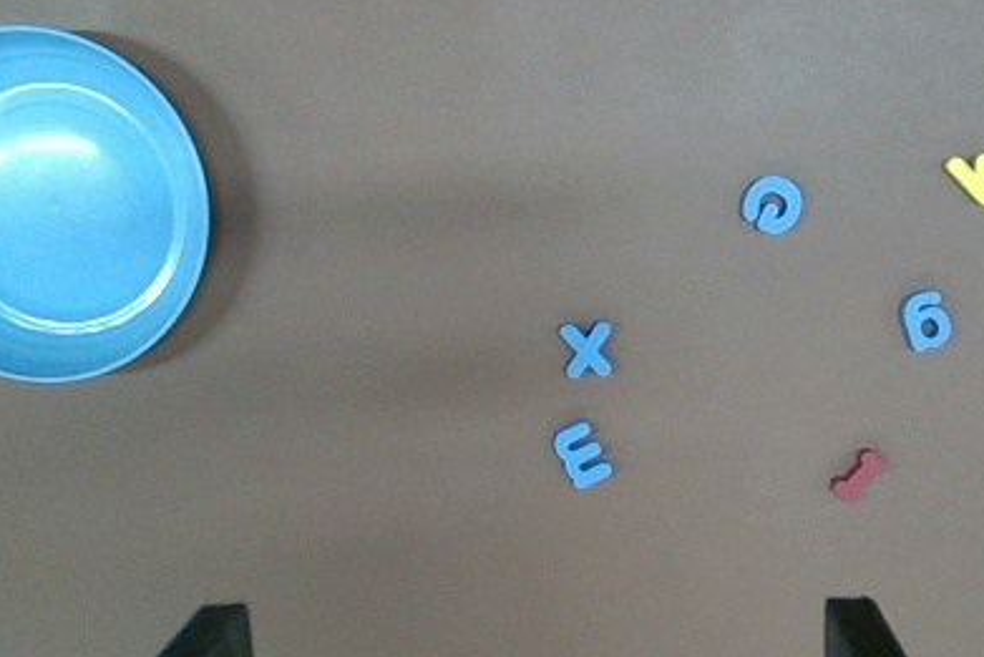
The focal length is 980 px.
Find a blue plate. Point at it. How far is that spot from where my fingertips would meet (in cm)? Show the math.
Where the fingertips would meet: pixel (539, 615), depth ≈ 16.4 cm
Blue plate: pixel (31, 187), depth ≈ 55.5 cm
Forward = object depth - fingertip depth = 55.5 - 16.4 = 39.1 cm
Right of the fingertips ≈ -31.8 cm
Down from the fingertips ≈ -10.2 cm
Straight-line distance = √(forward² + right² + down²) = √(39.1² + (-31.8)² + (-10.2)²) = 51.4 cm
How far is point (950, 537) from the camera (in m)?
0.57
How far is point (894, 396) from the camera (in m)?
0.56
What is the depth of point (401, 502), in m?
0.58
